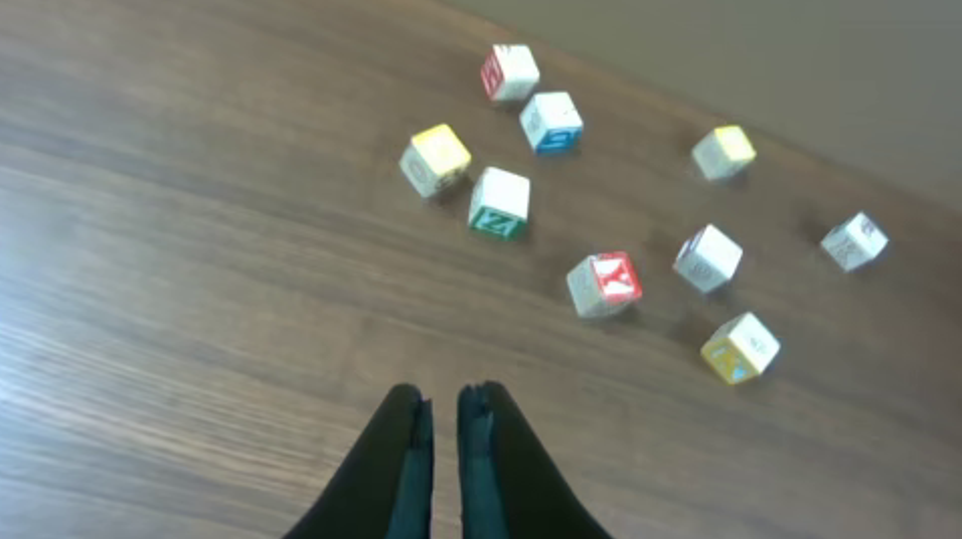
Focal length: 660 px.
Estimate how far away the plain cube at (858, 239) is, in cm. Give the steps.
True size ≈ 3.8 cm
Edge pixels: (836, 259), (874, 225)
Size in the image = √((874 − 836)² + (259 − 225)²) = 51 px
Distance from the camera = focal length × true size / size in the image = 660 × 3.8 / 51 = 49.2 cm
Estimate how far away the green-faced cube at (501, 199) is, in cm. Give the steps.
True size ≈ 4.2 cm
Edge pixels: (491, 235), (510, 173)
Size in the image = √((510 − 491)² + (235 − 173)²) = 65 px
Distance from the camera = focal length × true size / size in the image = 660 × 4.2 / 65 = 42.6 cm
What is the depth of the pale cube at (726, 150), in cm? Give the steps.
True size ≈ 4.3 cm
Edge pixels: (699, 167), (747, 138)
Size in the image = √((747 − 699)² + (167 − 138)²) = 56 px
Distance from the camera = focal length × true size / size in the image = 660 × 4.3 / 56 = 50.7 cm
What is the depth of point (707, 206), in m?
0.510
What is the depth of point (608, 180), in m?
0.491
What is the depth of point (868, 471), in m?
0.426
